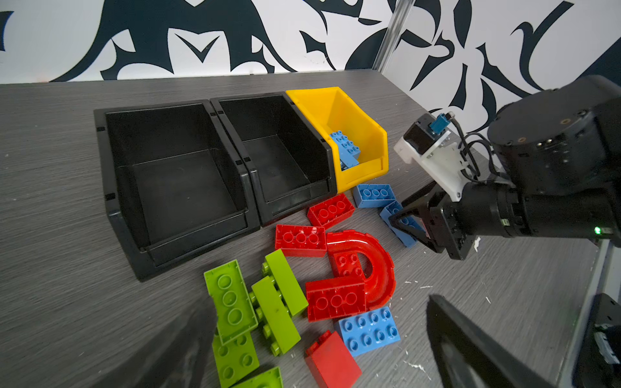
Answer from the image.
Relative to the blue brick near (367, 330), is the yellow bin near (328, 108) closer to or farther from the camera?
farther

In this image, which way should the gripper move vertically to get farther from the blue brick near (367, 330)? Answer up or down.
up

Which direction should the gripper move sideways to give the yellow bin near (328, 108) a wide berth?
left

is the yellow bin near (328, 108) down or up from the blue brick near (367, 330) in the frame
up

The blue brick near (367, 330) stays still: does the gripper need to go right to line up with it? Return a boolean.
True

